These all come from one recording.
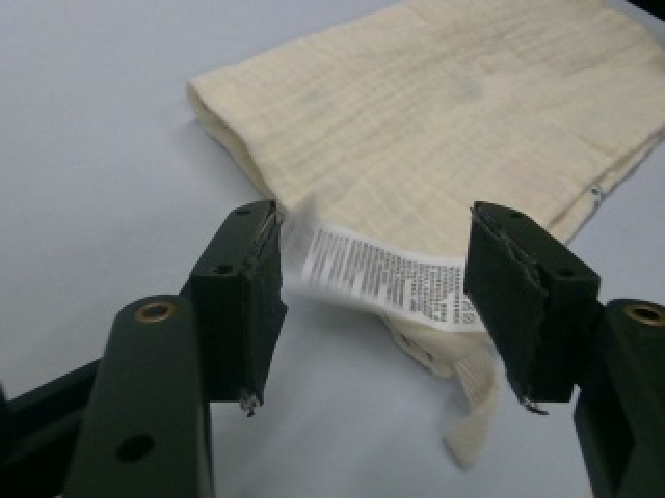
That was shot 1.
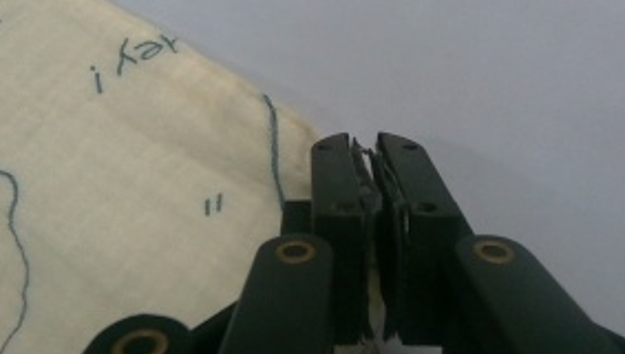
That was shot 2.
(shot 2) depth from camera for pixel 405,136 Pixel 405,136 is at a depth of 11.7cm.
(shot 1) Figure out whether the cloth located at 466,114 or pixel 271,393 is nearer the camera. Comparing how far pixel 271,393 and the cloth located at 466,114 are from the camera, the nearer is pixel 271,393.
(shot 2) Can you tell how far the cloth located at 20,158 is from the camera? Measured from the camera, the cloth located at 20,158 is 13.7cm away.
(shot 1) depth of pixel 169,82 Pixel 169,82 has a depth from the camera of 20.1cm.
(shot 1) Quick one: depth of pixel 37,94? Pixel 37,94 sits 18.4cm from the camera.
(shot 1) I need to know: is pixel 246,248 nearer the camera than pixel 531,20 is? yep
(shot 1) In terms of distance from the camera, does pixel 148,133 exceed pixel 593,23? nope
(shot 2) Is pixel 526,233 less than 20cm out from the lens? yep
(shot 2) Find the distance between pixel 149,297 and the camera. Pixel 149,297 has a depth from the camera of 10.6cm.
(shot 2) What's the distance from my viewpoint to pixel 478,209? Measured from the camera, pixel 478,209 is 11.1cm away.
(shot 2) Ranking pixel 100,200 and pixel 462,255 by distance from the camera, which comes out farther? When pixel 100,200 and pixel 462,255 are compared by camera distance, the farther is pixel 100,200.
